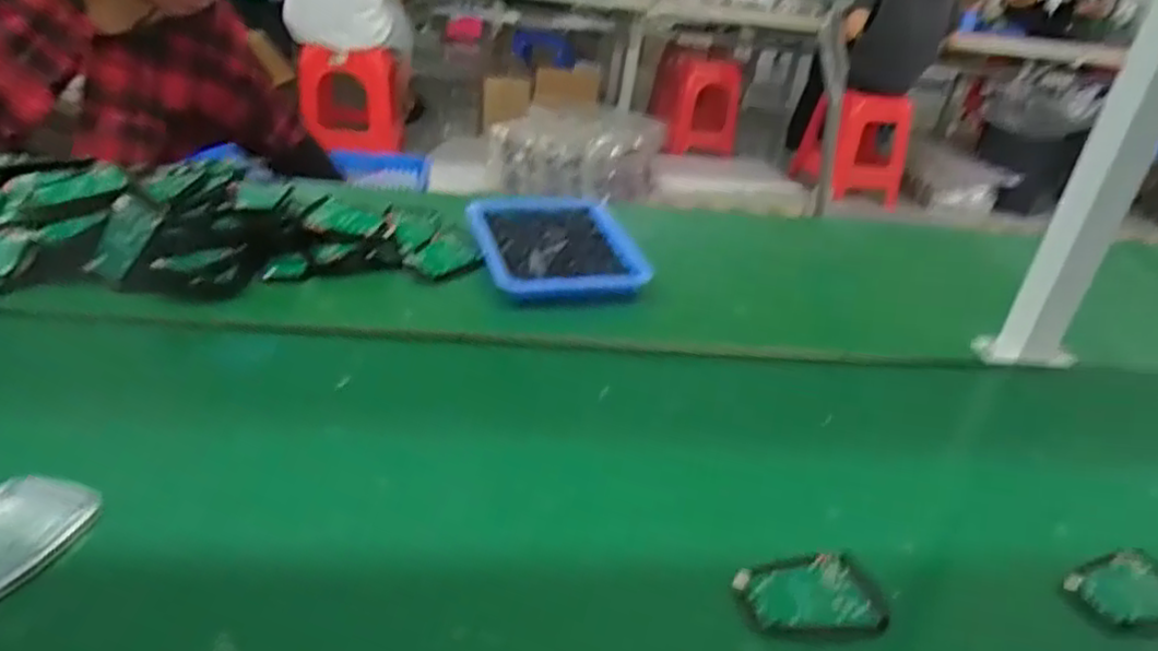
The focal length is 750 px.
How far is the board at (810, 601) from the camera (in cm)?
50.6
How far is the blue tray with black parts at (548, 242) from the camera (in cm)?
89.7
